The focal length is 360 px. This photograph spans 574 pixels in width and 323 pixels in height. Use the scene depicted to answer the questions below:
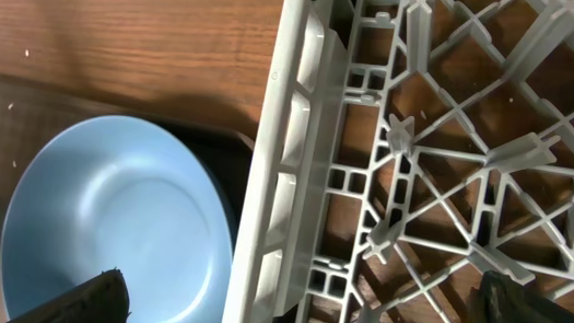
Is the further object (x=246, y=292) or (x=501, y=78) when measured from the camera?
(x=501, y=78)

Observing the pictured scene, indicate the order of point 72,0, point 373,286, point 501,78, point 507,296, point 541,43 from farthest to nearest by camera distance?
1. point 72,0
2. point 373,286
3. point 501,78
4. point 541,43
5. point 507,296

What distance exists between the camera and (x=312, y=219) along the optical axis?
21.9 centimetres

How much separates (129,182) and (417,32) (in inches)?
9.72

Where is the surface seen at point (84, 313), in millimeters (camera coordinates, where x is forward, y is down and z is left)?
(77, 33, 44)

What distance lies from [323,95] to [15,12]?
0.36 metres

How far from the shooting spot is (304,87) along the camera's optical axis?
0.587ft

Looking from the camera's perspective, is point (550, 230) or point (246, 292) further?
point (550, 230)

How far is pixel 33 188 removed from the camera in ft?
0.92

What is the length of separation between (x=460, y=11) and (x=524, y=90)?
0.194 ft

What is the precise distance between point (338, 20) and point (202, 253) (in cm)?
19.2

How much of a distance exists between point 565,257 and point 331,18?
0.19m

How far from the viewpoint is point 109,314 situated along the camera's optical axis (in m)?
0.09

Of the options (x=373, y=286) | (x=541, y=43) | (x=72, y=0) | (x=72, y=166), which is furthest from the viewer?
(x=72, y=0)

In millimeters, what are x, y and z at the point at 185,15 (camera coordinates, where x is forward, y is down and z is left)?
(301, -121, 84)

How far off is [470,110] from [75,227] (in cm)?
32.0

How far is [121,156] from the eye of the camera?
287mm

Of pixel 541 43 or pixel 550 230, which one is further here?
pixel 550 230

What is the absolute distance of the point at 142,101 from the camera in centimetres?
30.8

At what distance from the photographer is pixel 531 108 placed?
0.20 meters

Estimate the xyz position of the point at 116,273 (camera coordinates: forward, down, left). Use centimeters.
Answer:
(9.3, 2.9, 4.5)

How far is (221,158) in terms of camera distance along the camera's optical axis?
27.4cm

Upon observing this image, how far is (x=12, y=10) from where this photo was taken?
37.5cm
